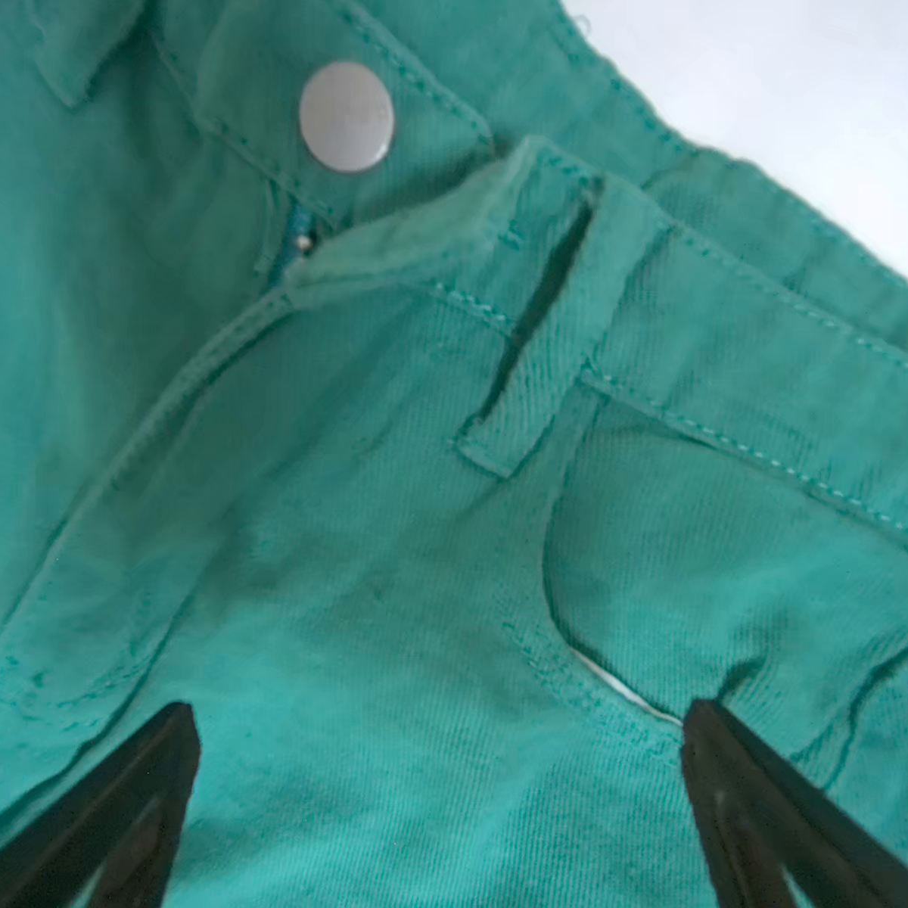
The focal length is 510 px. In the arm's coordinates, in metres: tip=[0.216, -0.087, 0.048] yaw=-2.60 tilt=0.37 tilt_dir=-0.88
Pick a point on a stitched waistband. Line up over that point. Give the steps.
Stitched waistband: at (835, 315)
Where the gripper would land: (436, 648)
Gap right in the picture ≈ 0.087 m
Gap up in the picture ≈ 0.075 m
Picture right, in the arm's axes = (cos(yaw), sin(yaw)) = (cos(-2.60), sin(-2.60)) = (-0.857, -0.516)
Picture up, in the arm's axes = (-sin(yaw), cos(yaw)) = (0.516, -0.857)
Move = gap right × picture right + gap up × picture up = 0.087 × (-0.857, -0.516) + 0.075 × (0.516, -0.857) = (-0.036, -0.109) m
Target = tip + move = (0.216, -0.087) + (-0.036, -0.109) = (0.180, -0.196) m
Distance to move = √((-0.036)² + (-0.109)²) = 0.115 m
Lined up before moving (within 0.02 m)? 0.115 ≥ 0.02, so no
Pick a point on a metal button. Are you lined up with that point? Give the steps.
Metal button: at (347, 116)
Where the gripper would land: (436, 648)
Gap right in the picture ≈ -0.017 m
Gap up in the picture ≈ 0.109 m
Picture right, in the arm's axes = (cos(yaw), sin(yaw)) = (cos(-2.60), sin(-2.60)) = (-0.857, -0.516)
Picture up, in the arm's axes = (-sin(yaw), cos(yaw)) = (0.516, -0.857)
Move = gap right × picture right + gap up × picture up = -0.017 × (-0.857, -0.516) + 0.109 × (0.516, -0.857) = (0.071, -0.085) m
Target = tip + move = (0.216, -0.087) + (0.071, -0.085) = (0.287, -0.172) m
Distance to move = √(0.071² + (-0.085)²) = 0.111 m
Lined up (within 0.02 m)? 0.111 ≥ 0.02, so no
